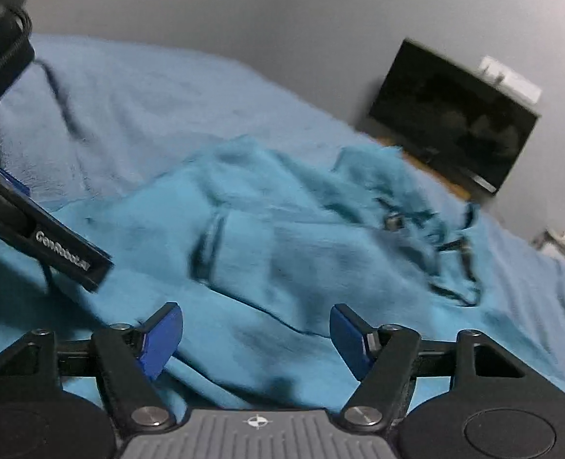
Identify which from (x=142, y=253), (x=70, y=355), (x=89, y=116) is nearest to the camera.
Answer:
(x=70, y=355)

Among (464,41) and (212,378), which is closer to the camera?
(212,378)

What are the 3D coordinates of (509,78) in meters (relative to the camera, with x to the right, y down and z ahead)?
(1.181, -0.760, 1.482)

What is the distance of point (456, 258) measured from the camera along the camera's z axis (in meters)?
0.443

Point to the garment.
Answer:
(279,235)

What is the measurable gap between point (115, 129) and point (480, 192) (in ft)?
5.858

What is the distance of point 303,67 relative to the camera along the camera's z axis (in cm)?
211.1

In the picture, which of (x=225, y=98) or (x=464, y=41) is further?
(x=464, y=41)

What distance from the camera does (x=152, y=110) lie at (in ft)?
1.389

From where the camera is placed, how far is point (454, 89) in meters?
1.518

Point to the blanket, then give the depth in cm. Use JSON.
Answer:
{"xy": [137, 97], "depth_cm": 42.3}

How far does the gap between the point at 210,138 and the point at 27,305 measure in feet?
1.050

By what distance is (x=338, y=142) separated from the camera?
695 mm

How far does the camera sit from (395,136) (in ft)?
5.889

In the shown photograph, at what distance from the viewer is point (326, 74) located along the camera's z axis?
2038mm

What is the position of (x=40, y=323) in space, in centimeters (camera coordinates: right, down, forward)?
(-13.0, 5.2, 16.1)

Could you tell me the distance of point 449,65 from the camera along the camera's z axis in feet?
4.912

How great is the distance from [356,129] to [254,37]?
1002mm

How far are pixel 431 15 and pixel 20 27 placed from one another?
6.902 ft
